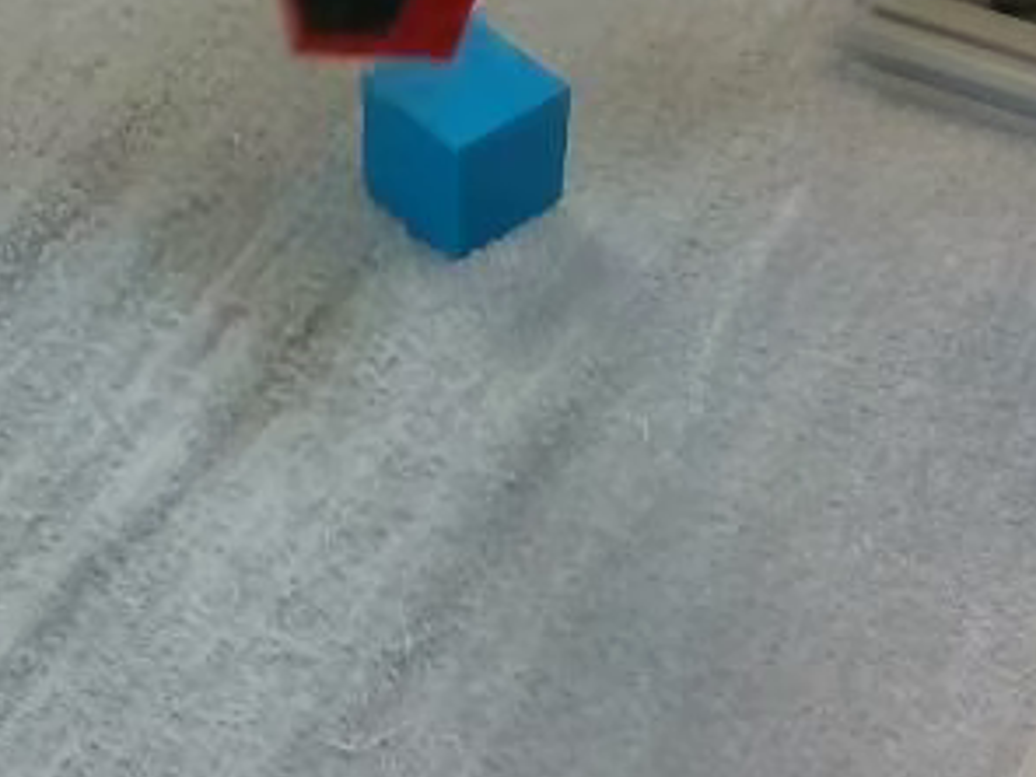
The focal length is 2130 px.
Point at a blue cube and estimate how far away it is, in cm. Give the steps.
Pixel: (463, 134)
Edge pixels: (369, 184), (569, 91)
Span in the image = √((569 − 369)² + (184 − 91)²) = 221 px
True span ≈ 5.8 cm
Distance = focal length × true span / span in the image = 2130 × 5.8 / 221 = 55.9 cm
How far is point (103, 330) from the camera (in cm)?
53.5
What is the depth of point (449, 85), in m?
0.545
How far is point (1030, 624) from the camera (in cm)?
47.9
